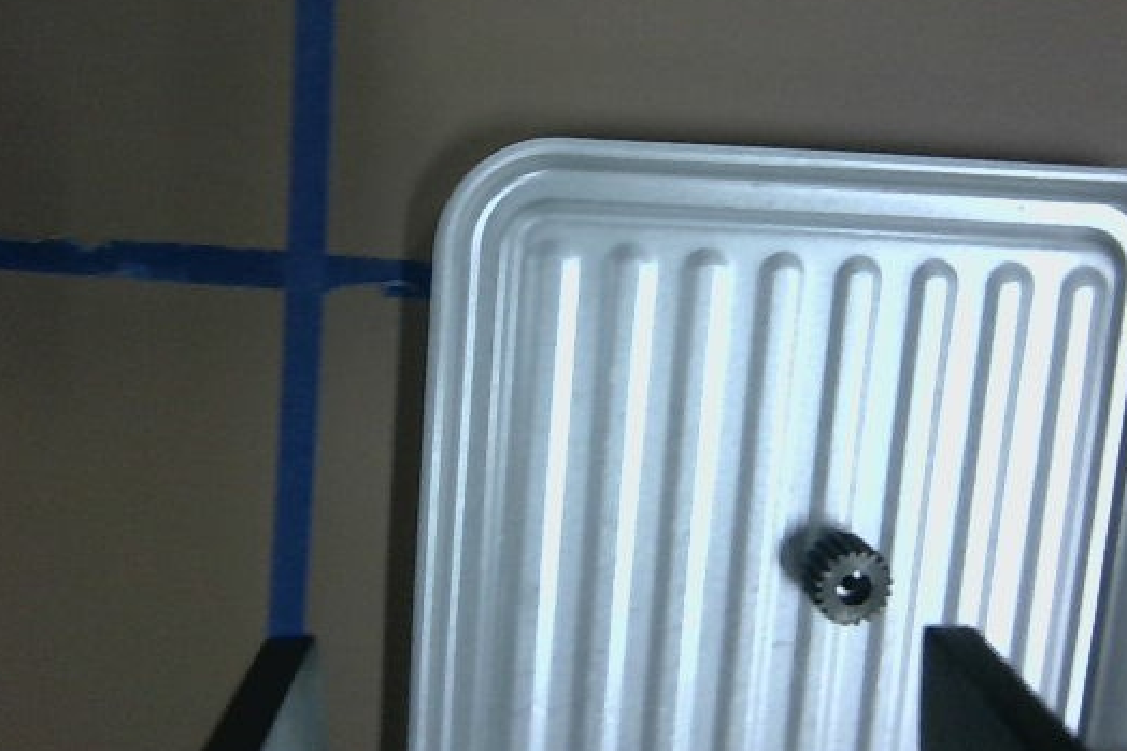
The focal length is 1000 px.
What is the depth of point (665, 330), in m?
0.26
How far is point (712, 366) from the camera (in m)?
0.26
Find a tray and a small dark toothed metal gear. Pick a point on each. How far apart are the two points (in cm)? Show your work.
Tray: at (710, 353), depth ≈ 26.3 cm
Small dark toothed metal gear: at (848, 579), depth ≈ 26.4 cm
Gap in the image plane ≈ 7.0 cm
Depth gap = 26.4 − 26.3 = 0.1 cm
Straight-line distance = √(gap in the image plane² + depth gap²) = √(7.0² + 0.1²) = 7.0 cm
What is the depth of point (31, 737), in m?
0.27
